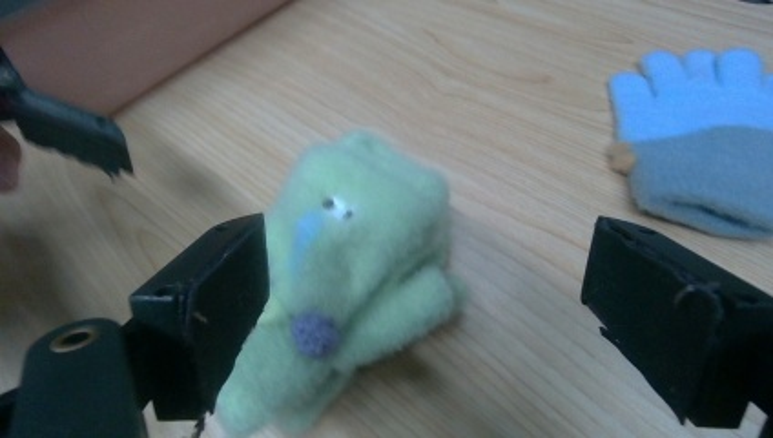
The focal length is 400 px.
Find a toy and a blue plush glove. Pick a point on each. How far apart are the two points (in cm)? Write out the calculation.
Toy: pixel (365, 292), depth ~ 14.1 cm
Blue plush glove: pixel (693, 106), depth ~ 20.6 cm
Offset in the image plane ~ 18.9 cm
Depth offset = 20.6 - 14.1 = 6.5 cm
Straight-line distance = sqrt(offset in the image plane**2 + depth offset**2) = sqrt(18.9**2 + 6.5**2) = 20.0 cm
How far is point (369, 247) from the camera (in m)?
0.139
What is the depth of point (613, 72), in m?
0.242
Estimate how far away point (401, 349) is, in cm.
16.4
